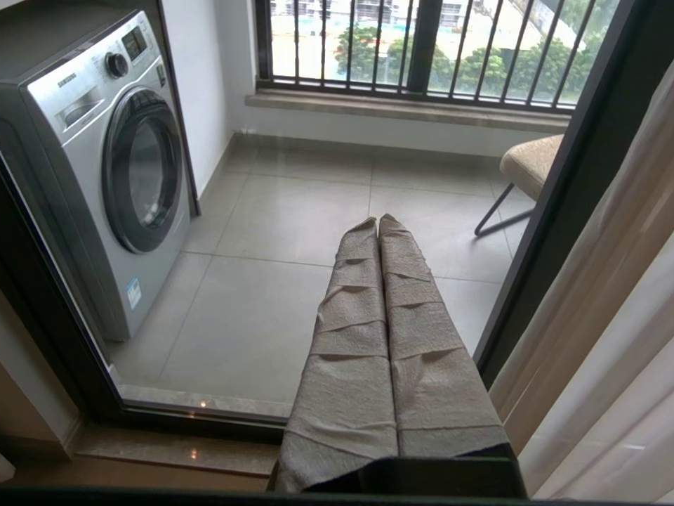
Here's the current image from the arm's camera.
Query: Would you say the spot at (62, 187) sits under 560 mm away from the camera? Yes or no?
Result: no
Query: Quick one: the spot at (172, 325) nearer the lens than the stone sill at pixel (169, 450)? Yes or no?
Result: no
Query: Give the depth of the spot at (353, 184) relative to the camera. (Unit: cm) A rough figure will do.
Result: 203 cm
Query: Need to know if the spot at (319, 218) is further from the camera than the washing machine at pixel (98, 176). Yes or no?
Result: yes
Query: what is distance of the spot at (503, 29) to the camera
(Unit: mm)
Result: 1940 mm
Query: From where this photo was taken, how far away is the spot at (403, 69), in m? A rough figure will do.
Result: 2.10 m
